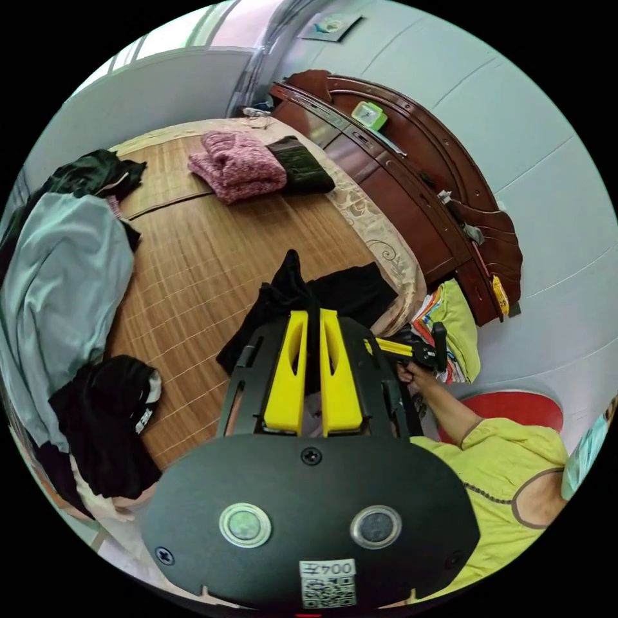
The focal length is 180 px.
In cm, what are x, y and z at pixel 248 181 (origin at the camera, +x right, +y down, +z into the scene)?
(-22.5, -48.3, 53.5)

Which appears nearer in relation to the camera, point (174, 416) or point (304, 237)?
point (174, 416)

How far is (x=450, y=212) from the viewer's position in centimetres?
66.2

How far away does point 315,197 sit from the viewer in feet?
2.565

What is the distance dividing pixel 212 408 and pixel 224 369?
0.102 metres

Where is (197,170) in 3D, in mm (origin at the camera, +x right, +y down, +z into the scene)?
(-449, -570, 502)

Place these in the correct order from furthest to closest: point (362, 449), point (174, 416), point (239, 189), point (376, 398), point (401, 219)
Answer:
point (401, 219) → point (239, 189) → point (174, 416) → point (376, 398) → point (362, 449)

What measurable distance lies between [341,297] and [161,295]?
1.823 ft

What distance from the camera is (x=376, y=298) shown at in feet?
2.225

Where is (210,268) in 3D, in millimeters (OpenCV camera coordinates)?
(-294, -135, 482)

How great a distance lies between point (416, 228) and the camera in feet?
2.490

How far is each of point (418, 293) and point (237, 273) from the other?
0.802 m

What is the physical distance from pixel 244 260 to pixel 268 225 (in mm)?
182

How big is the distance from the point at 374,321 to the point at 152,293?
0.732 meters

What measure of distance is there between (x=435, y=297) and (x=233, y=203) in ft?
3.243

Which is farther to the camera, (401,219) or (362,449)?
(401,219)

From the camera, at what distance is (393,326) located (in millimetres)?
776

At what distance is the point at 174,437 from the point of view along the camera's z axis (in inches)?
11.97

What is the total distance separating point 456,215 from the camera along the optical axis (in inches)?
25.84

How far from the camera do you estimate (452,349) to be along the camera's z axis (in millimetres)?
638

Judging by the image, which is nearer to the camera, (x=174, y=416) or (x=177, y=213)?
(x=174, y=416)

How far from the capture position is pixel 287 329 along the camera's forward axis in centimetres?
10.2

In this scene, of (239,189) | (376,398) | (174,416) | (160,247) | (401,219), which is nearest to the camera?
(376,398)
